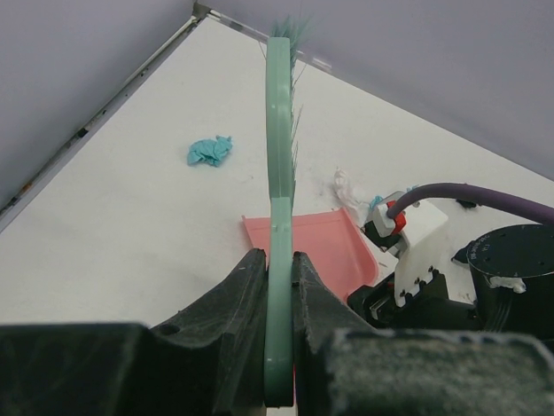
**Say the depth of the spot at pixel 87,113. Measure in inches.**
Approximately 20.2 in.

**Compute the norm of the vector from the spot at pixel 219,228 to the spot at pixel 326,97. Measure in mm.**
Approximately 332 mm.

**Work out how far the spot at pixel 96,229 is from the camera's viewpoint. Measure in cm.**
Approximately 40.5 cm.

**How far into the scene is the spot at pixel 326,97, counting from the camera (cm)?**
Approximately 65.2 cm.

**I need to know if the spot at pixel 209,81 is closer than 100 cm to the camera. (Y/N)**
Y.

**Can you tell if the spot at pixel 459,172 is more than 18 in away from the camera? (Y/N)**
Y.

